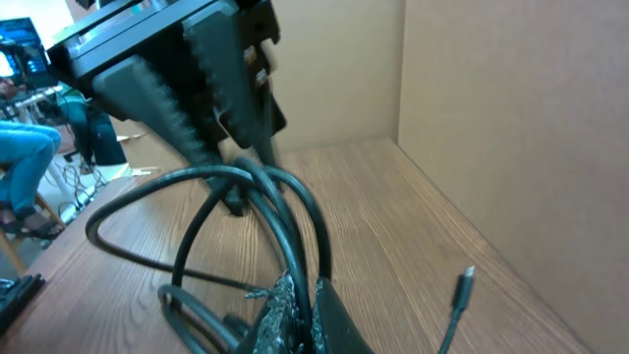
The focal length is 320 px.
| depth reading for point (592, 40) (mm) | 314 |
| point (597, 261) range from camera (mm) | 337 |
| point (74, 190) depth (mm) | 2759 |
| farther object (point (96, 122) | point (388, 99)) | point (96, 122) |
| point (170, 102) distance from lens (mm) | 135 |
